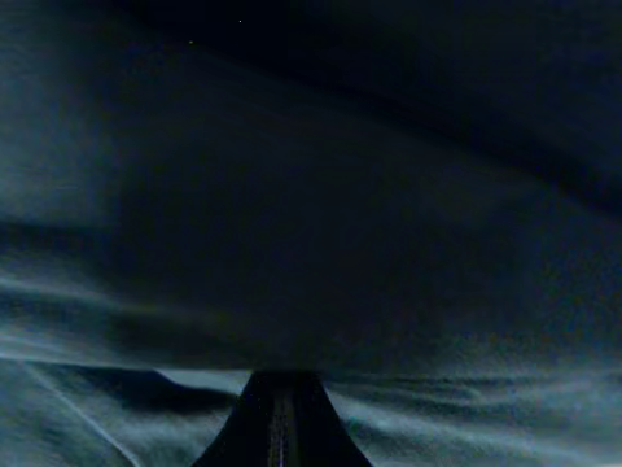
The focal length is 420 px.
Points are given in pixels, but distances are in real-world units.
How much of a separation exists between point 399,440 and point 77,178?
0.095 metres

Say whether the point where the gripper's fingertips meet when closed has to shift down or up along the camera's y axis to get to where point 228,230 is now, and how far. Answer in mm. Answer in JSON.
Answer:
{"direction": "up", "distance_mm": 35}

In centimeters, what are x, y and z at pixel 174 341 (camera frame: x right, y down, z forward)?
(-2.9, 2.3, 8.8)

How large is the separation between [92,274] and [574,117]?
0.089m

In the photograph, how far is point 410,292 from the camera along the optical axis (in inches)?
3.30

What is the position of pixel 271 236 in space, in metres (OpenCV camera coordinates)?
(-0.007, 0.001, 0.078)

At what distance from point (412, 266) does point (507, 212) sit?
1.9 cm

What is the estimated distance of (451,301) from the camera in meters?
0.085

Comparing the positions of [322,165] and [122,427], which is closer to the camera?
[322,165]

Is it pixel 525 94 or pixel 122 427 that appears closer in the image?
pixel 525 94

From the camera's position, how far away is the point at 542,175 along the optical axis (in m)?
0.076

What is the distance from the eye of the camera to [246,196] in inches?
2.93

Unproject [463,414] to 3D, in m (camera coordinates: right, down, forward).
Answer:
(0.036, 0.043, 0.102)

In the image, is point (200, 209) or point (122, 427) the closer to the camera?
point (200, 209)

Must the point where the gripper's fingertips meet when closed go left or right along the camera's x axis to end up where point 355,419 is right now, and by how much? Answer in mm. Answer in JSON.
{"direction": "right", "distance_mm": 17}

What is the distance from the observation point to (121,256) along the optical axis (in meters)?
0.077

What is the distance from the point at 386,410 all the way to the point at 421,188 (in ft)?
0.190

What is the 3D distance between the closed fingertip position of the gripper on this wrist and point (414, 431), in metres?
0.036

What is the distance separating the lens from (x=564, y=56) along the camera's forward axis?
0.210 ft

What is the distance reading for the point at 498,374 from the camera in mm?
92

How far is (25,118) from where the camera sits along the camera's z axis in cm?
6.5

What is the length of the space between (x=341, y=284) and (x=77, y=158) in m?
0.053

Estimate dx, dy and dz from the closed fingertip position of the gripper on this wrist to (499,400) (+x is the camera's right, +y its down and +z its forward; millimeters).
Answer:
(50, 5, 6)

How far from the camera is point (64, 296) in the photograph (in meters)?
0.081

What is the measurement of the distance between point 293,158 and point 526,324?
5.7 centimetres
